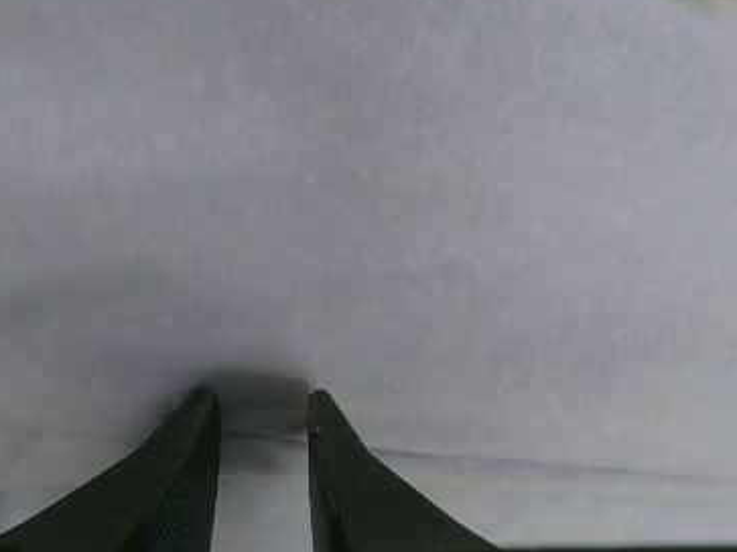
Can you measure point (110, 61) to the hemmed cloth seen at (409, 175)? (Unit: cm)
5.6 cm.
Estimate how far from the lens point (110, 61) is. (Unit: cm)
13.1 cm.
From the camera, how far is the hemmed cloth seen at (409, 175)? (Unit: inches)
5.8 in.
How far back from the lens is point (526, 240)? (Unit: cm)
15.7 cm.
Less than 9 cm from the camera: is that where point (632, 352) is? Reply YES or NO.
NO.
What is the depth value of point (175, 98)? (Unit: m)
0.135 m.
